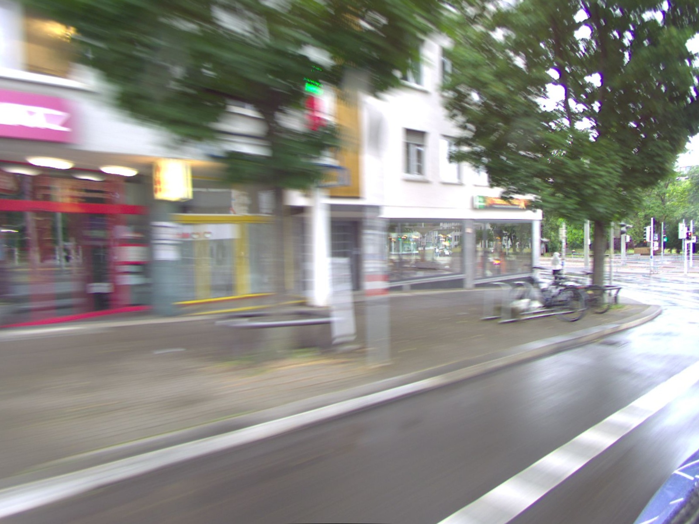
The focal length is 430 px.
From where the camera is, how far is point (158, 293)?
9080mm

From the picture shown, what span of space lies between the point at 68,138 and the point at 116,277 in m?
3.65

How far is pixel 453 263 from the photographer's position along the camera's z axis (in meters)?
17.3

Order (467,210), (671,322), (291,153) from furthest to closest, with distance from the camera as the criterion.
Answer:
1. (467,210)
2. (671,322)
3. (291,153)

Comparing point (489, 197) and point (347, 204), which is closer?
point (347, 204)

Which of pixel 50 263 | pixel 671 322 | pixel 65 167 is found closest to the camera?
pixel 65 167

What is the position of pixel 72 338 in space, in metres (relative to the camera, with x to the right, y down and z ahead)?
(-4.15, 1.11, 6.42)

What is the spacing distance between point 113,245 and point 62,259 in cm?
624

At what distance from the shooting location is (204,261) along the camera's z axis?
11064mm

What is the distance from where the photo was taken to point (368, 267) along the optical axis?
14.2m

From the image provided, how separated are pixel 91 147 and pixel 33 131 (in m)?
0.86

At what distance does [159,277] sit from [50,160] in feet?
9.36

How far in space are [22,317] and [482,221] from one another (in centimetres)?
1614

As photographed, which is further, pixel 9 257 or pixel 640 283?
pixel 640 283

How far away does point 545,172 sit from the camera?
402 inches

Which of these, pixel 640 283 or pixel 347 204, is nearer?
pixel 347 204

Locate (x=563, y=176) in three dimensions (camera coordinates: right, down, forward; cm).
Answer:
(490, -188, 1001)

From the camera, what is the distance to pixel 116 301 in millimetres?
9763

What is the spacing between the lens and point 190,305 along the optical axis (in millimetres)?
10605

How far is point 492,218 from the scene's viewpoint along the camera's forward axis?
18048 mm

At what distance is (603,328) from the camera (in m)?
8.74

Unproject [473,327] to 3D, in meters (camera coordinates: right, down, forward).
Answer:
(2.31, 1.17, 8.13)

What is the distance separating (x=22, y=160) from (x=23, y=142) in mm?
1678
